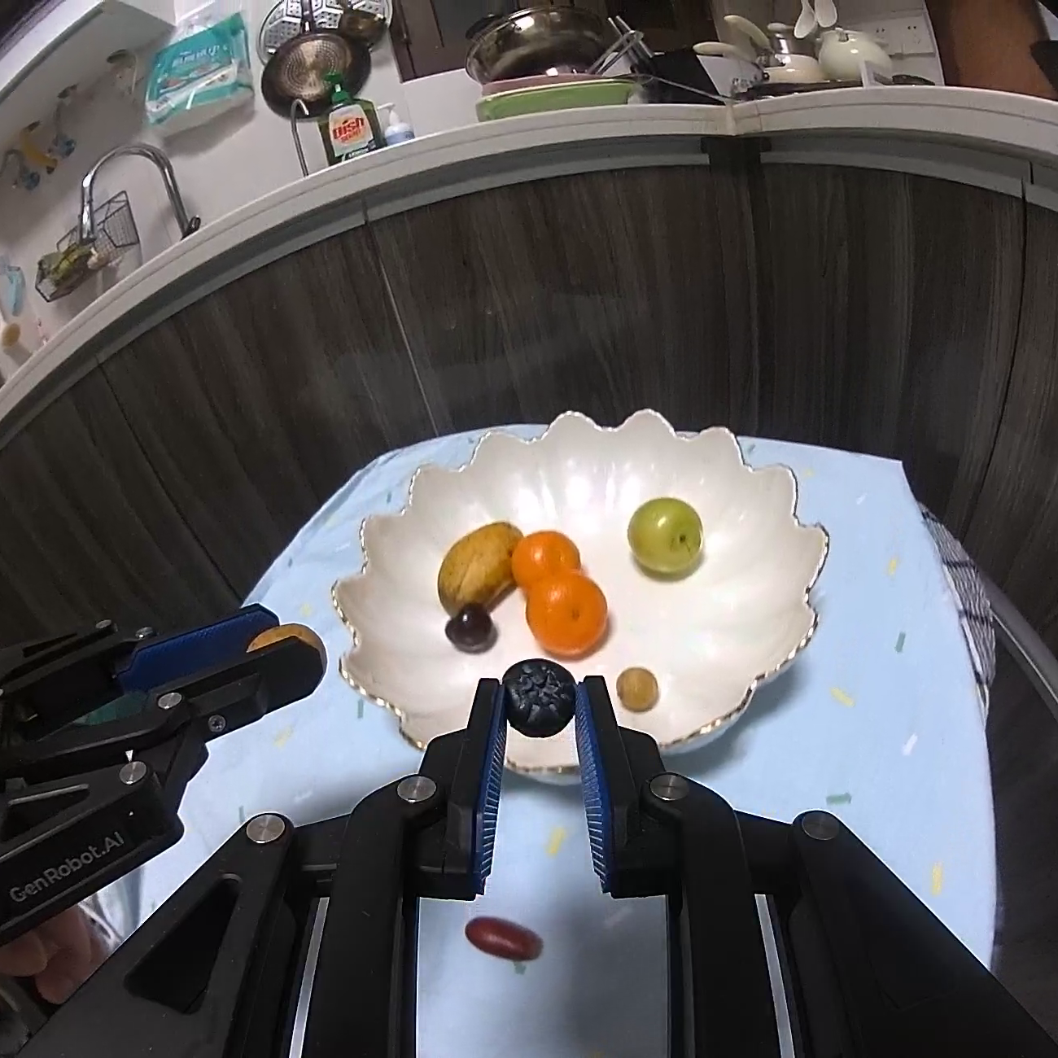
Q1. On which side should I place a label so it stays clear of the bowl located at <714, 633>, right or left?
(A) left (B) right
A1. A

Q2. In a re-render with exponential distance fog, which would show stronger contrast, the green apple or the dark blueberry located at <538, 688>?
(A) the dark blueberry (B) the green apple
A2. A

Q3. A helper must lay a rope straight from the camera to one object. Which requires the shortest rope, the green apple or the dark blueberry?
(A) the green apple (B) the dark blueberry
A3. B

